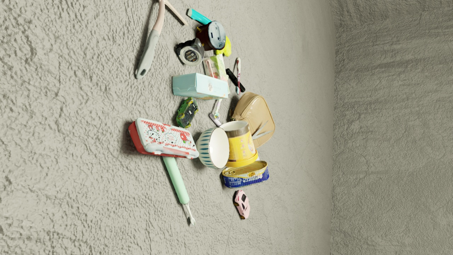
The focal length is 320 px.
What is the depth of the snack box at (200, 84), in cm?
88.4
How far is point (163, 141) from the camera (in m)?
0.719
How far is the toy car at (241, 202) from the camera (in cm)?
112.8
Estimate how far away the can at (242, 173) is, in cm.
103.9
